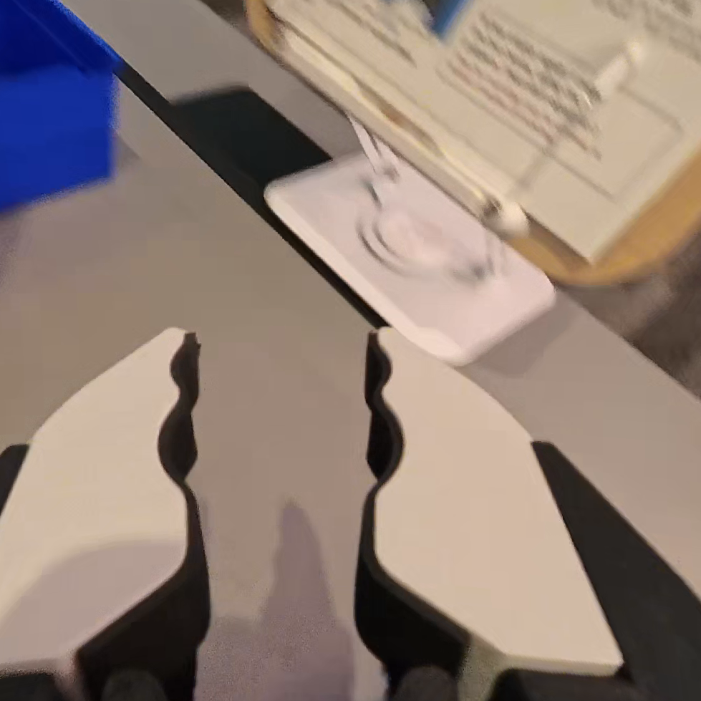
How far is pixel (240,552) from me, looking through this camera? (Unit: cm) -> 31.2
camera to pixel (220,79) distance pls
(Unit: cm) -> 62.0
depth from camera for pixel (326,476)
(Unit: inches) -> 14.0
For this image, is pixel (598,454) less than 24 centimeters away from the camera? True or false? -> False.
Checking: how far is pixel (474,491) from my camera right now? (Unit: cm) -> 8.7
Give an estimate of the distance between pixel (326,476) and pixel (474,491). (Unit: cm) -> 27.8
